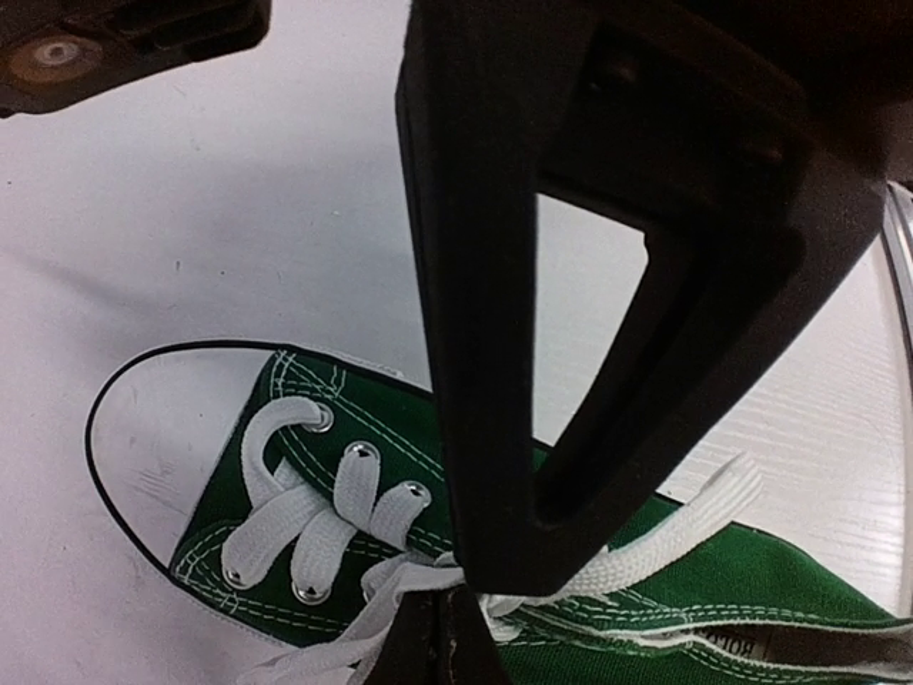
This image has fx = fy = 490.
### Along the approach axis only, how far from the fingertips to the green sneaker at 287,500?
1.7 cm.

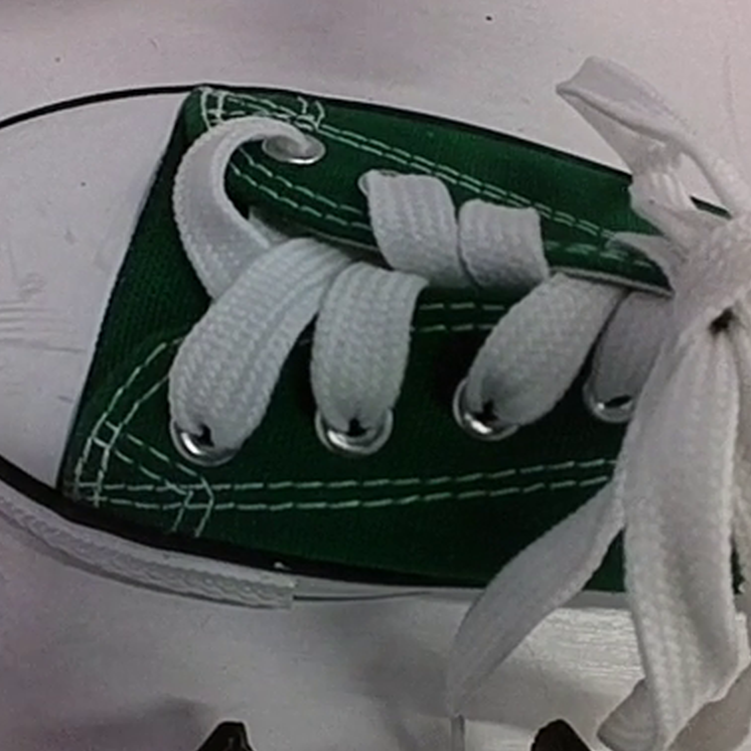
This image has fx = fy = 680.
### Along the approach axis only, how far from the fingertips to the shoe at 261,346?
1.0 cm.

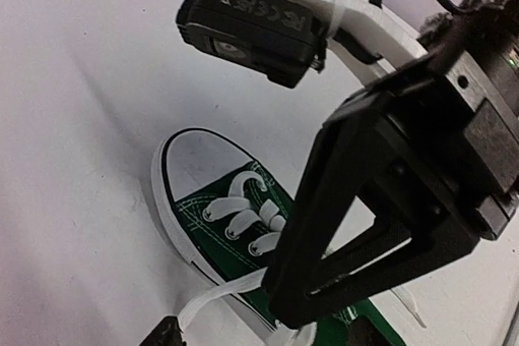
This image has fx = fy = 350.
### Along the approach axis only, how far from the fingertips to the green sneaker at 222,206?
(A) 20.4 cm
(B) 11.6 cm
B

